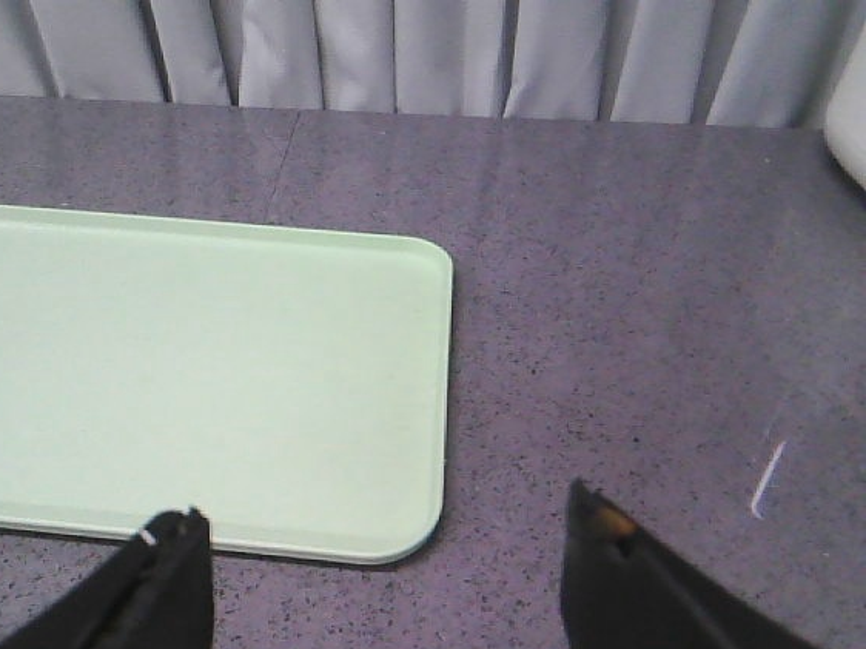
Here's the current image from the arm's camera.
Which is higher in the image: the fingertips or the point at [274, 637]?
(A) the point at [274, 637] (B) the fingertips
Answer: B
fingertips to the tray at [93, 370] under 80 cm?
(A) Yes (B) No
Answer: A
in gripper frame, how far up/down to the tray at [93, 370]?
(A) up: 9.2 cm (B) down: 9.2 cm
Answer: B
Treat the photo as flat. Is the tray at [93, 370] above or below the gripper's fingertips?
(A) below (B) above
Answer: B
